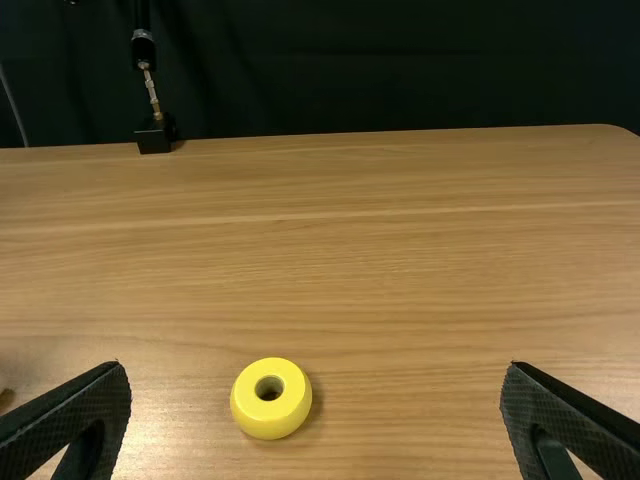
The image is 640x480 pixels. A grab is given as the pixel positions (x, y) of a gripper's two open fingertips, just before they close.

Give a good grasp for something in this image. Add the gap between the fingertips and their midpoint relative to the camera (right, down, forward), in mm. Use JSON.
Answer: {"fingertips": [[216, 419], [328, 391]], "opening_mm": 70, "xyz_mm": [-25, 101, 239]}

